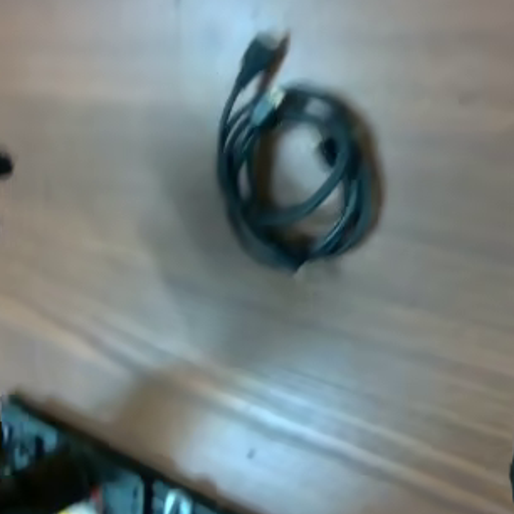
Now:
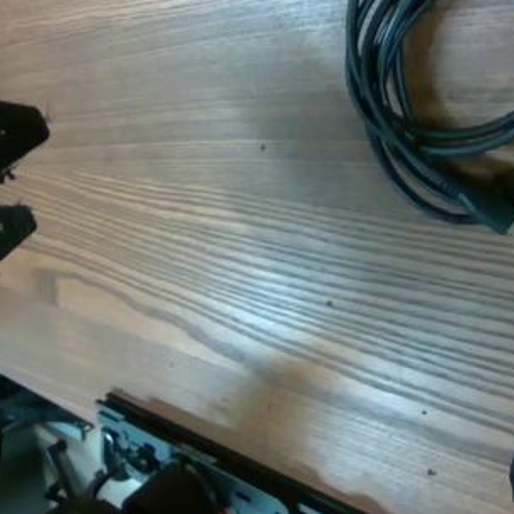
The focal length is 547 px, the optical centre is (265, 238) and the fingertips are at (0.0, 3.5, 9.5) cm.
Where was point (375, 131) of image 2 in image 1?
[229, 201]
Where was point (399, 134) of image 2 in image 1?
[243, 205]
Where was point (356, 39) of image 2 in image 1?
[224, 143]
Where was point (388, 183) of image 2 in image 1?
[232, 237]
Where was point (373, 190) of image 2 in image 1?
[223, 240]
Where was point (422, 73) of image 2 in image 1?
[260, 172]
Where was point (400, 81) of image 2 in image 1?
[246, 174]
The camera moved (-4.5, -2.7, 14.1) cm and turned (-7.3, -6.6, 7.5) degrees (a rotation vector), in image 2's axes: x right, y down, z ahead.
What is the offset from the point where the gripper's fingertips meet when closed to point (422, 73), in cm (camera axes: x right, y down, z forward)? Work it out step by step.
Match in image 1: (260, 172)
Lens distortion: small
With the camera's turn undone = (260, 172) rotated by (7.3, 6.6, -7.5) degrees = (310, 96)
Parallax in x = 310 - 422 = -112 px
Pixels from centre = 310 - 265 = 45 px
Depth = (focal length * move right - pixels from centre * move ahead) / parallax = (547 * (-4.5) - 45 * 14.1) / (-112) = (-2461.5 - 634.5) / (-112) = -3096 / (-112) = 27.6 cm
Right of the camera = (x - centre x) * depth / focal length = (422 - 265) * 27.6 / 547 = 7.9 cm
Down from the camera = (y - centre y) * depth / focal length = (73 - 238) * 27.6 / 547 = -8.3 cm
Offset = (right, down, depth) - fingertips = (7.9, -8.3, 27.6) - (0.0, 3.5, 9.5) = (7.9, -11.8, 18.1) cm
If I closed now, would that point be between the fingertips? no
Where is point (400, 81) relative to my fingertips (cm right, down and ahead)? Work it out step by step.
Match in image 1: (246, 174)
Lens distortion: small
With the camera's turn undone = (246, 174) rotated by (7.3, 6.6, -7.5) degrees = (296, 101)
Parallax in x = 296 - 400 = -104 px
Pixels from centre = 296 - 265 = 31 px
Depth = (focal length * move right - pixels from centre * move ahead) / parallax = (547 * (-4.5) - 31 * 14.1) / (-104) = (-2461.5 - 437.1) / (-104) = -2898.6 / (-104) = 27.9 cm
Right of the camera = (x - centre x) * depth / focal length = (400 - 265) * 27.9 / 547 = 6.9 cm
Down from the camera = (y - centre y) * depth / focal length = (81 - 238) * 27.9 / 547 = -8.0 cm
Offset = (right, down, depth) - fingertips = (6.9, -8.0, 27.9) - (0.0, 3.5, 9.5) = (6.9, -11.5, 18.4) cm
If I closed now, would that point be between the fingertips? no
